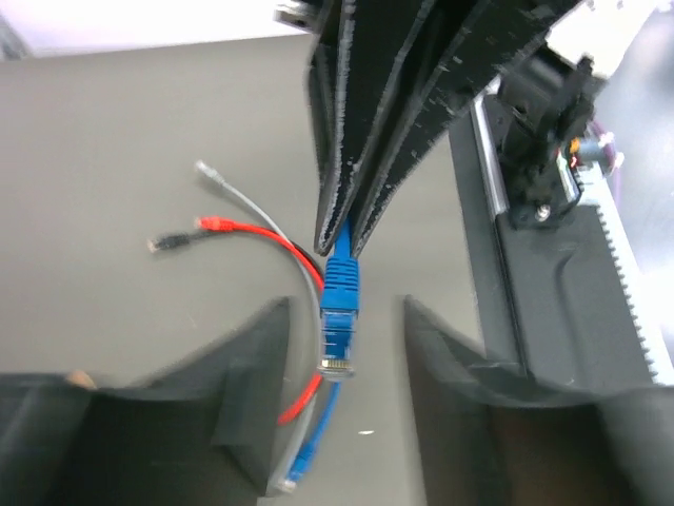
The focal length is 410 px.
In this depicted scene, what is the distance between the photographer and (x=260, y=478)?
9.8 cm

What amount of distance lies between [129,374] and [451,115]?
41.6 cm

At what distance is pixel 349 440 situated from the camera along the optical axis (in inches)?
14.88

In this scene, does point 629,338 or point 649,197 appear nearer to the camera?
point 629,338

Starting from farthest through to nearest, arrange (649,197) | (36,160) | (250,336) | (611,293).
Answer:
(36,160) → (649,197) → (611,293) → (250,336)

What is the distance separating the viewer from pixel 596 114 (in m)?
0.523

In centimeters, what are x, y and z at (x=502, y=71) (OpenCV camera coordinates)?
(4.5, -5.1, 11.4)

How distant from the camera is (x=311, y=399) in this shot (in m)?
0.394

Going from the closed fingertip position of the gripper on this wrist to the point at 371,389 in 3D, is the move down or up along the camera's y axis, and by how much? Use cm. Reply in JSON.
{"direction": "down", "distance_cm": 11.2}

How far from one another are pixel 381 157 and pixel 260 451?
0.097 m

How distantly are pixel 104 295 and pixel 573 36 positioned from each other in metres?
0.535

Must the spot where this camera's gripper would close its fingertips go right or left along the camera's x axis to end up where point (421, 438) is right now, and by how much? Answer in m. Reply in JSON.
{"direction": "right", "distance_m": 0.019}

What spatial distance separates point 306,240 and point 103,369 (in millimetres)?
250

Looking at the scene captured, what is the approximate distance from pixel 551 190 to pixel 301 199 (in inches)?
11.21

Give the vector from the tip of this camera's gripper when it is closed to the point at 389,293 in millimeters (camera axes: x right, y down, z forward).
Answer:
(49, 23, 288)

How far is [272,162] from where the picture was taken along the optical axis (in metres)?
0.520

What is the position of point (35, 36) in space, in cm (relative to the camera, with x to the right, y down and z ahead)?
(-51.5, -36.4, 68.4)

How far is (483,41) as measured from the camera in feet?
0.350

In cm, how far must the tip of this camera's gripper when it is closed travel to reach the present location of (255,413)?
6.3

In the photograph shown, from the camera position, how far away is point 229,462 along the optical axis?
73 mm

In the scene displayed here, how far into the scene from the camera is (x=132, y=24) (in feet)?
2.158

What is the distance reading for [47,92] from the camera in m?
0.606

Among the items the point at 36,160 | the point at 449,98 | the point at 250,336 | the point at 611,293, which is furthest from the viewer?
the point at 36,160

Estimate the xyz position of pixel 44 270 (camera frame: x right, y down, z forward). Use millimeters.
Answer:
(-347, 19, 474)

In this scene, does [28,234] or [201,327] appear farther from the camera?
[28,234]

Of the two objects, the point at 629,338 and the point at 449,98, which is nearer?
the point at 449,98

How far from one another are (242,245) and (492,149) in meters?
0.324
